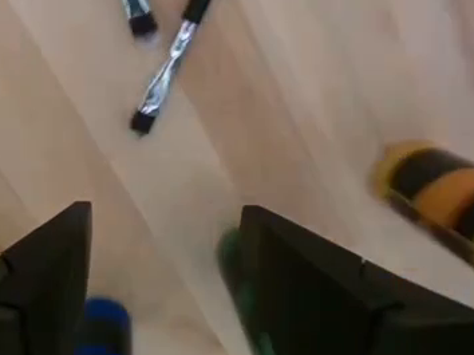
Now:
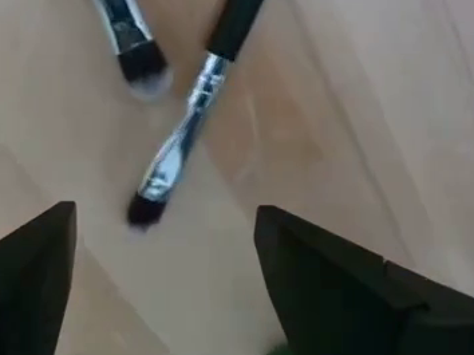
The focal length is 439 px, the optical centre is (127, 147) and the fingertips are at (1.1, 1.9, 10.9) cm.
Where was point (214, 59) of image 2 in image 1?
[186, 23]
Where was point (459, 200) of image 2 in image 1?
[342, 125]
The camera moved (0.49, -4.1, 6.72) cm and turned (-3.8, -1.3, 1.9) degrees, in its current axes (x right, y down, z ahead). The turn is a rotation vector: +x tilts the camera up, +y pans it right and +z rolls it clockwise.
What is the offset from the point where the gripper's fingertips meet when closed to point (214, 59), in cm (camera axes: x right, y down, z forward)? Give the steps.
Same point in image 1: (186, 23)
Lens distortion: small
Without the rotation = (186, 23) rotated by (3.8, 1.3, -1.9) degrees = (193, -12)
Shift in y = -12 - 59 = -71 px
Pixels from centre = -12 - 147 = -159 px
Depth = (focal length * move down - pixels from centre * move ahead) / shift = (439 * (-4.1) - (-159) * 6.72) / (-71) = (-1799.9 - (-1068.48)) / (-71) = -731.42 / (-71) = 10.3 cm
Right of the camera = (x - centre x) * depth / focal length = (214 - 127) * 10.3 / 439 = 2.0 cm
Down from the camera = (y - centre y) * depth / focal length = (59 - 147) * 10.3 / 439 = -2.1 cm
Offset = (right, down, depth) - fingertips = (2.0, -2.1, 10.3) - (1.1, 1.9, 10.9) = (0.9, -4.0, -0.6) cm
Between the fingers? no
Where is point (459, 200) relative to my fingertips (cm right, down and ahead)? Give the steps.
Same point in image 1: (342, 125)
Lens distortion: small
Without the rotation = (342, 125) rotated by (3.8, 1.3, -1.9) degrees = (355, 88)
Shift in y = 88 - 200 = -112 px
Pixels from centre = 88 - 147 = -59 px
Depth = (focal length * move down - pixels from centre * move ahead) / shift = (439 * (-4.1) - (-59) * 6.72) / (-112) = (-1799.9 - (-396.48)) / (-112) = -1403.42 / (-112) = 12.5 cm
Right of the camera = (x - centre x) * depth / focal length = (459 - 127) * 12.5 / 439 = 9.5 cm
Down from the camera = (y - centre y) * depth / focal length = (200 - 147) * 12.5 / 439 = 1.5 cm
Offset = (right, down, depth) - fingertips = (9.5, 1.5, 12.5) - (1.1, 1.9, 10.9) = (8.4, -0.4, 1.6) cm
Between the fingers? no
